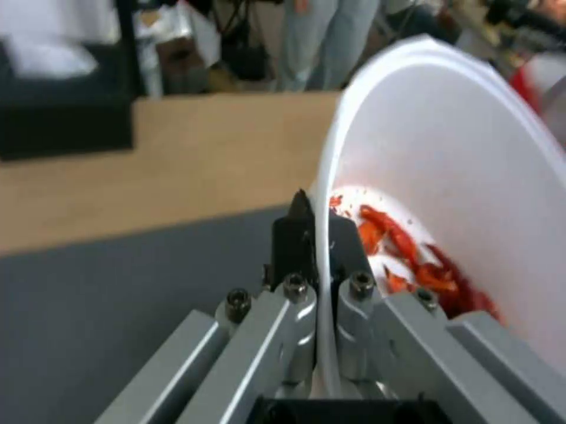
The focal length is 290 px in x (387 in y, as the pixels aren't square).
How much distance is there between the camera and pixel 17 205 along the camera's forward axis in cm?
42.6

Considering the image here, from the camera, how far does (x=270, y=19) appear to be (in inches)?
100.55

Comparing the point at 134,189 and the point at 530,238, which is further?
the point at 134,189

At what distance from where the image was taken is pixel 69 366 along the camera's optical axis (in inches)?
13.43

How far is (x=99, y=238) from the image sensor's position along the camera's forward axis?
425mm

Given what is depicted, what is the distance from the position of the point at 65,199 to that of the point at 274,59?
1991mm

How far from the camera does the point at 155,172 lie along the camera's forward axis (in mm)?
506

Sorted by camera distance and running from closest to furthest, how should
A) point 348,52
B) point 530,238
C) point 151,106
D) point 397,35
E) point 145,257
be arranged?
point 530,238 < point 145,257 < point 151,106 < point 348,52 < point 397,35

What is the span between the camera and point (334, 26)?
1.437 metres

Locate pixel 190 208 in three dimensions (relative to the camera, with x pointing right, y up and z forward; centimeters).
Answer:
(-15.7, 0.2, 48.4)

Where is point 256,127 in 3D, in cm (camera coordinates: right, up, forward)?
(-5.6, 13.3, 61.4)

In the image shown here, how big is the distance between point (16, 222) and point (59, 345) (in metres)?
0.173

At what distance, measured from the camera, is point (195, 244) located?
0.451m

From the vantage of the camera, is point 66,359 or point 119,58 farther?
point 119,58

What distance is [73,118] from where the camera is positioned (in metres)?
0.437

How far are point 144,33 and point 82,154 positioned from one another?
0.538m

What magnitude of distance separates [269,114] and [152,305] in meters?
0.392

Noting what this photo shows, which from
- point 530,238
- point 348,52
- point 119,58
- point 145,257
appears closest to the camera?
point 530,238

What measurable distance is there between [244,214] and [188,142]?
0.167 metres

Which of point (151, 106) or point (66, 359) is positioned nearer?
point (66, 359)

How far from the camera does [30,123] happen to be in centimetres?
42.0

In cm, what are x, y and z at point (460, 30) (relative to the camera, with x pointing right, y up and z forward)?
(88.3, 67.1, 142.0)

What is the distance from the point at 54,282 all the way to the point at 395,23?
2023 millimetres
